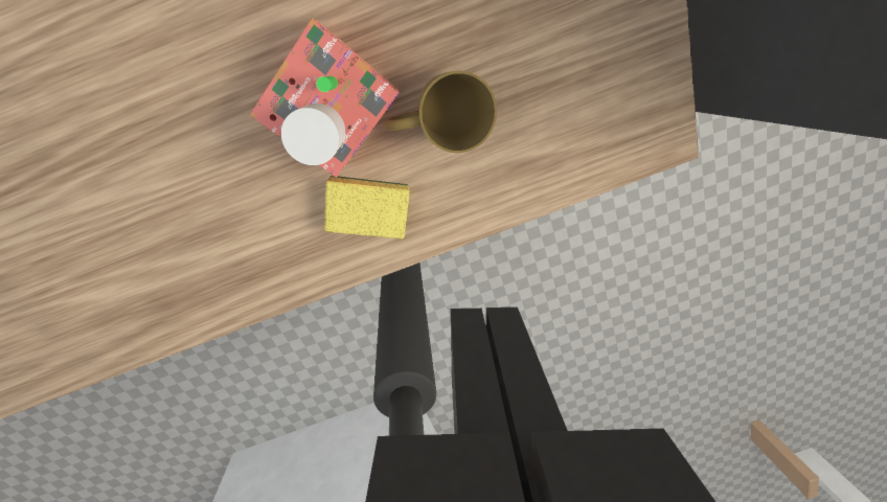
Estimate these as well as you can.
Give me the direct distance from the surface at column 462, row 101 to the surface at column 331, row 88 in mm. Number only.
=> 156
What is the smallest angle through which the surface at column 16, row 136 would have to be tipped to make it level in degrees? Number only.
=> 0
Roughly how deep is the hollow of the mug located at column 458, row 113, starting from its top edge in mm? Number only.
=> 70
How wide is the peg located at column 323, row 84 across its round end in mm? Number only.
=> 11
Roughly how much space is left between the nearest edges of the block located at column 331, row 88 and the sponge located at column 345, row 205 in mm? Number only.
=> 13
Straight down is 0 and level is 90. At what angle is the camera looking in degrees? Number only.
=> 25
